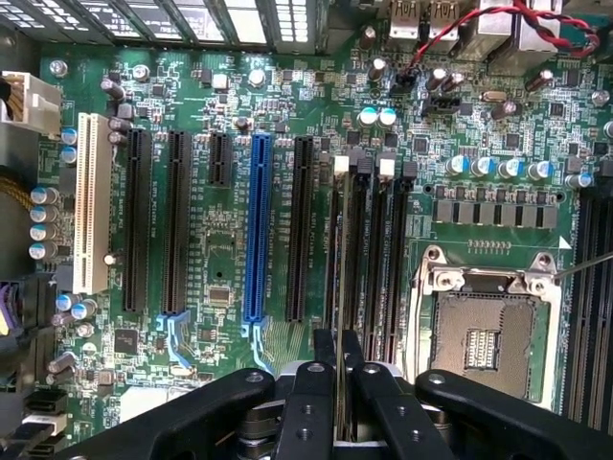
Is the spot at pixel (201, 51) less than 0.4 m away from where the picture was taken?
(A) No
(B) Yes
B
Tell me the distance from the viewpoint to the motherboard at (220, 240).
(A) 0.399 m
(B) 0.092 m
(C) 0.192 m
C
Where along the depth axis is the spot at pixel (268, 100), counting from the camera?
(A) 0.407 m
(B) 0.188 m
B
Depth to the spot at pixel (27, 142), please.
(A) 0.300 m
(B) 0.186 m
(C) 0.484 m
B
Work out how far the spot at pixel (555, 159) is from the camera's viewpoint.
(A) 0.404 m
(B) 0.187 m
B
